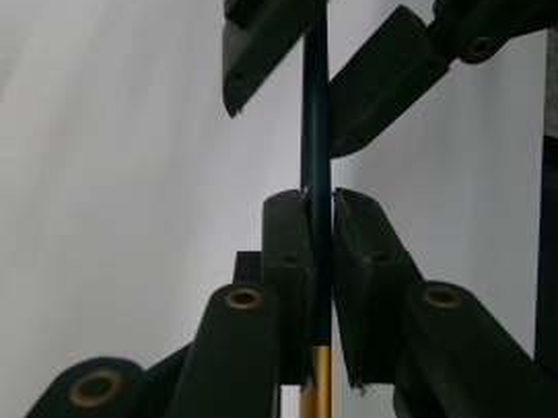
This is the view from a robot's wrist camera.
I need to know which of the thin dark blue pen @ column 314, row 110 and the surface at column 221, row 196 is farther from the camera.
The surface at column 221, row 196.
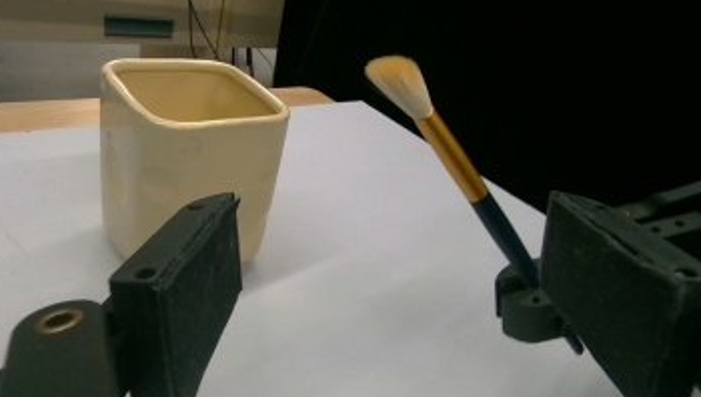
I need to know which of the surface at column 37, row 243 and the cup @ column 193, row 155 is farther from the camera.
The surface at column 37, row 243.
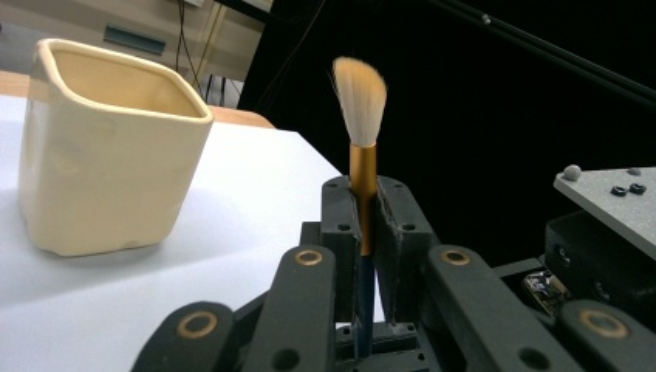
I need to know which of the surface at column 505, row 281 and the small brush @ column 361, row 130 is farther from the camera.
The surface at column 505, row 281.
